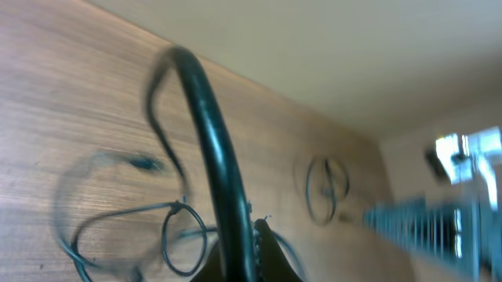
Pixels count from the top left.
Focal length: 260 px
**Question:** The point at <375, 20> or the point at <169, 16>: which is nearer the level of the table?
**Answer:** the point at <169, 16>

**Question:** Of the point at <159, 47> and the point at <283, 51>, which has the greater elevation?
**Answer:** the point at <283, 51>

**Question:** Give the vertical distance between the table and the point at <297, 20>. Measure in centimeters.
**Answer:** 19.9 cm

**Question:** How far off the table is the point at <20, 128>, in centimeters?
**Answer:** 0.0 cm

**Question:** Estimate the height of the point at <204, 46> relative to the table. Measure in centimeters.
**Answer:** 3.2 cm

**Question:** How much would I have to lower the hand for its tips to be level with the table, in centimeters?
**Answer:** 33.6 cm

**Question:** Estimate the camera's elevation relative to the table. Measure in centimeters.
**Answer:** 41.7 cm

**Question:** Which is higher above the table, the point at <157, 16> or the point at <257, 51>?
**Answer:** the point at <257, 51>

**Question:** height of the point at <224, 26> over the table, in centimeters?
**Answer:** 10.1 cm

